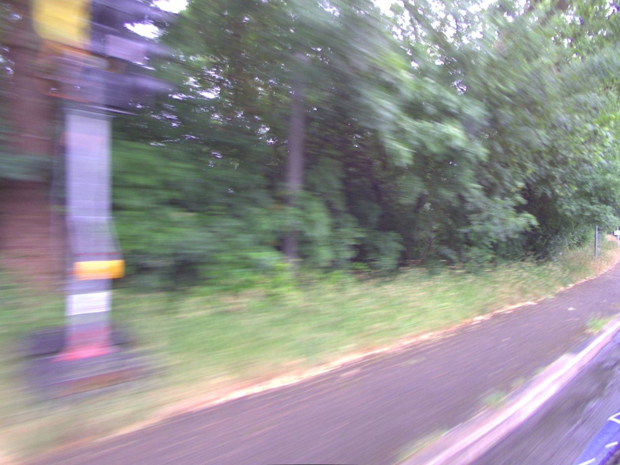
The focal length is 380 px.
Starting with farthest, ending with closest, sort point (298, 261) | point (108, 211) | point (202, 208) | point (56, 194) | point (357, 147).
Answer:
point (357, 147) → point (298, 261) → point (202, 208) → point (108, 211) → point (56, 194)

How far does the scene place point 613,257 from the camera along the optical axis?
16.0 metres

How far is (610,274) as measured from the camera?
42.2 ft

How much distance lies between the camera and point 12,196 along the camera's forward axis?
422 cm

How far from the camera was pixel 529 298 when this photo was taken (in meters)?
7.83

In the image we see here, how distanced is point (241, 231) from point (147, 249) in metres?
1.62

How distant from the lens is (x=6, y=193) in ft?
14.0

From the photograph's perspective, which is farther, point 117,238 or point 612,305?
point 612,305

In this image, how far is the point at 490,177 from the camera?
8.51 meters

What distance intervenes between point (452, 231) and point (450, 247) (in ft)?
3.00

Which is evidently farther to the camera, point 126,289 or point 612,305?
point 612,305

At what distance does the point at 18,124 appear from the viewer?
4.31 meters

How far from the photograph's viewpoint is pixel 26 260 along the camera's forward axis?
13.7ft

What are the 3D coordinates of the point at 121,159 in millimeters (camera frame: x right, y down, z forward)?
(-1980, -734, 4032)

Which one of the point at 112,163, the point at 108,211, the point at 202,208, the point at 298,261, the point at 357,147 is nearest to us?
the point at 112,163

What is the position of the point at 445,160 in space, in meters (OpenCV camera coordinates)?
(2.52, -1.29, 7.14)

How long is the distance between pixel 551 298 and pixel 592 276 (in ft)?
17.9

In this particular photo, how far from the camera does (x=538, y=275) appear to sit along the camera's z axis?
8.65m

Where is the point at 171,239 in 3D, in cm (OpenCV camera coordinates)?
(-169, 8, 471)

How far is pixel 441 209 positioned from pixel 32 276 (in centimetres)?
809

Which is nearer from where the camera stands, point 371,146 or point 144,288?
point 144,288

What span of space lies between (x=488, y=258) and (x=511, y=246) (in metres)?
2.67

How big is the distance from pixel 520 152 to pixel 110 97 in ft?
29.9
